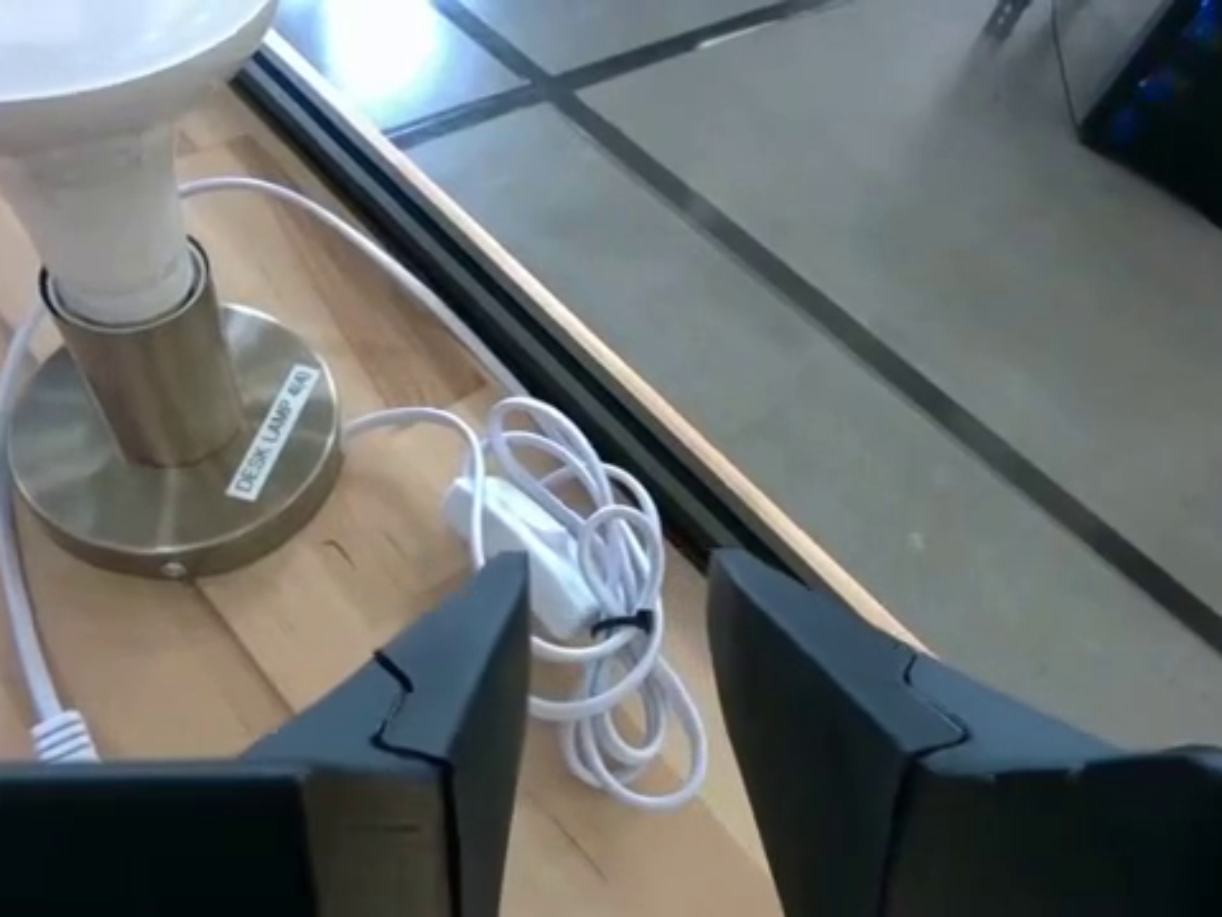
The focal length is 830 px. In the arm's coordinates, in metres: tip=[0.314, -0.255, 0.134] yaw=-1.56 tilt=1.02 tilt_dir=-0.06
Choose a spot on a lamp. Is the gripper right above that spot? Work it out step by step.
Lamp: at (174, 449)
Going straight down, the gripper lands at: (535, 841)
Gap right in the image ≈ -0.112 m
Gap up in the image ≈ 0.095 m
Image right, in the arm's axes = (cos(yaw), sin(yaw)) = (cos(-1.56), sin(-1.56)) = (0.011, -1.000)
Image up, in the arm's axes = (-sin(yaw), cos(yaw)) = (1.000, 0.011)
Move = gap right × image right + gap up × image up = -0.112 × (0.011, -1.000) + 0.095 × (1.000, 0.011) = (0.094, 0.113) m
New position = tip + move = (0.314, -0.255) + (0.094, 0.113) = (0.408, -0.142) m
Distance to move = √(0.094² + 0.113²) = 0.147 m
Lined up (within 0.02 m)? 0.147 ≥ 0.02, so no
